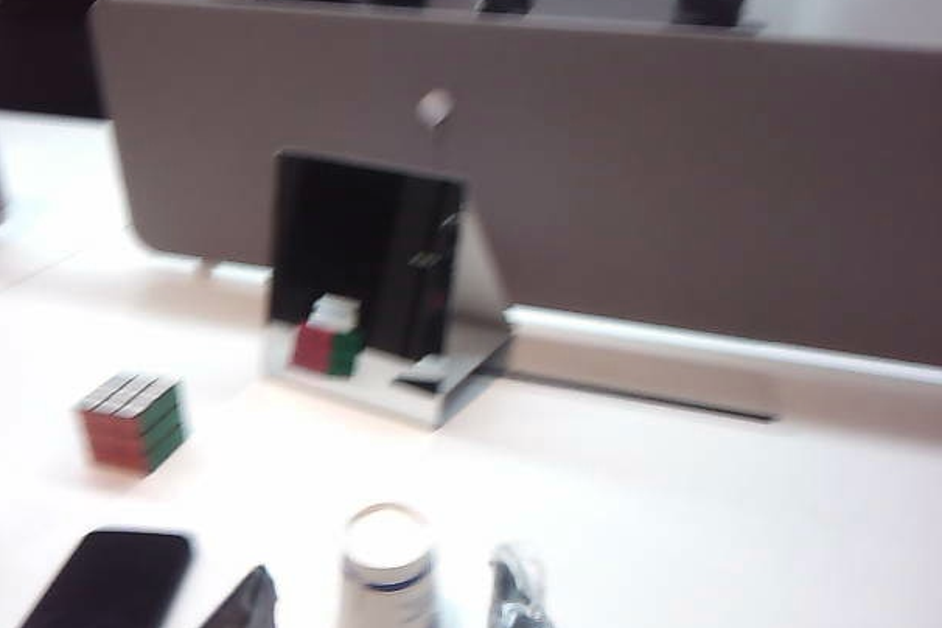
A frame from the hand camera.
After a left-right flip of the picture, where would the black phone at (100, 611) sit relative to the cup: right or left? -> right
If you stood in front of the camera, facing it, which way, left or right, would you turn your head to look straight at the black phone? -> right
